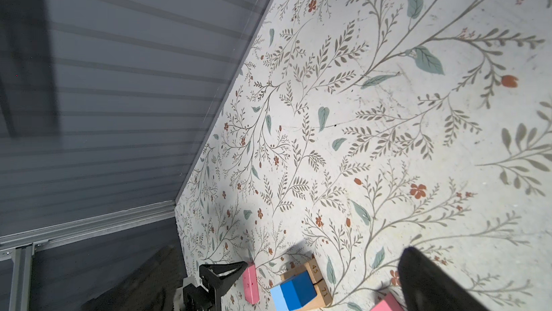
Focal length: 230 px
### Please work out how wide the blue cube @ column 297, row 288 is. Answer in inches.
1.6

